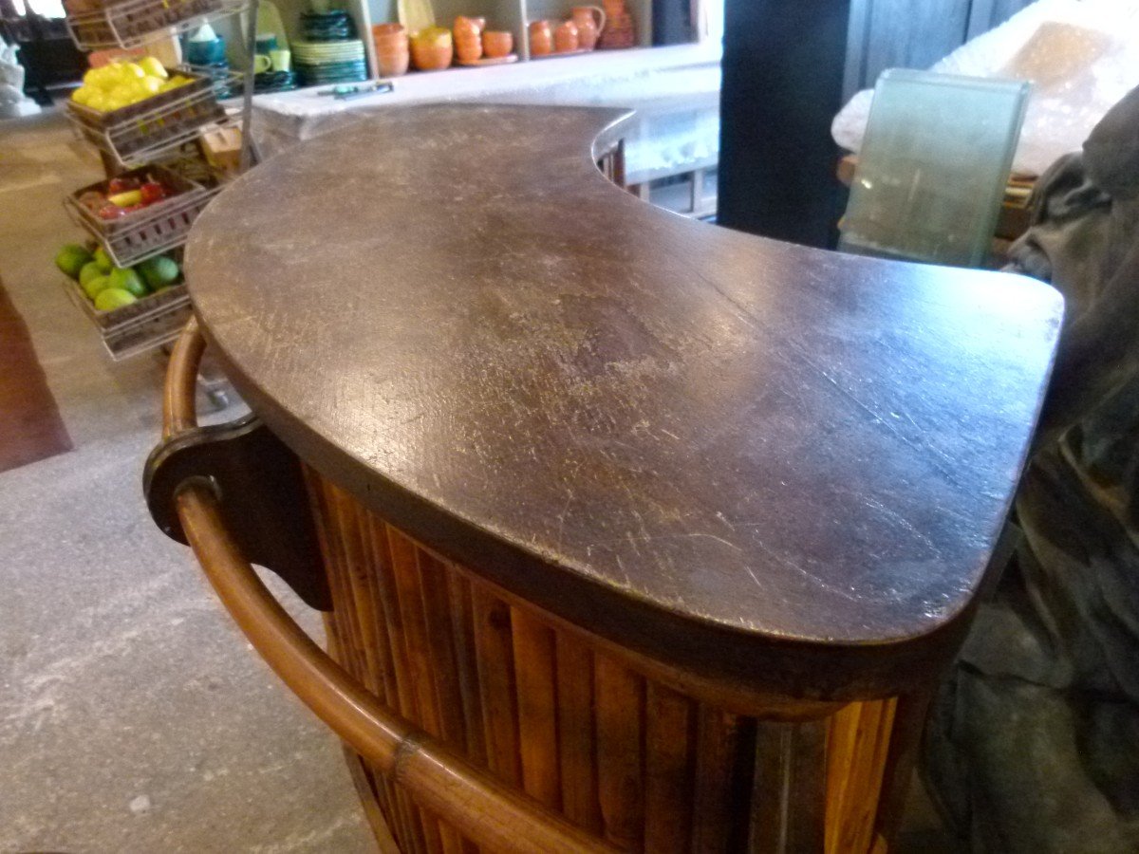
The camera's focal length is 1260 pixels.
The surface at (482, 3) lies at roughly 3783 mm from the camera.
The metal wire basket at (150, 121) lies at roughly 2779 mm from the camera.
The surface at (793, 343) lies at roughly 1366 mm from the camera.
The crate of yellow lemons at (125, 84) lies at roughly 2781 mm from the camera.
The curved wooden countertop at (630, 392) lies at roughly 1324 mm from the camera.
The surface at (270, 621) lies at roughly 1328 mm from the camera.
